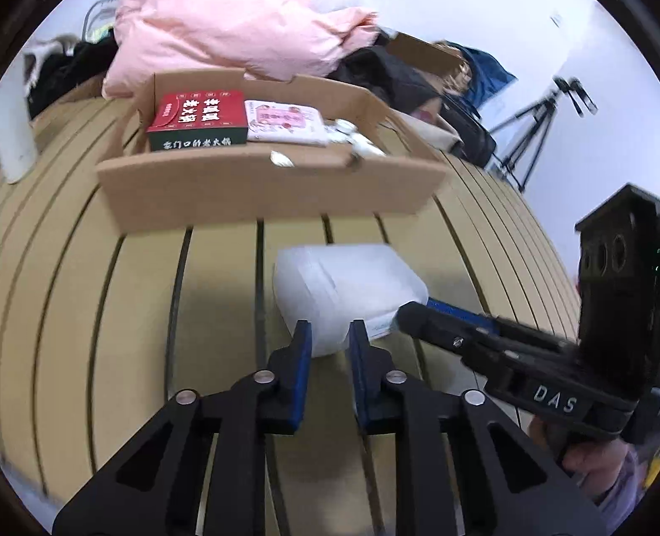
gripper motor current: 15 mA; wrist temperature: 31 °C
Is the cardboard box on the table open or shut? Open
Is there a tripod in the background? Yes, on the right
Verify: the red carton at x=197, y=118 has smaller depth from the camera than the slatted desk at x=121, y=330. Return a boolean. False
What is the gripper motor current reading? The gripper motor current is 15 mA.
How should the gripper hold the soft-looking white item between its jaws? Gently, without squeezing hard
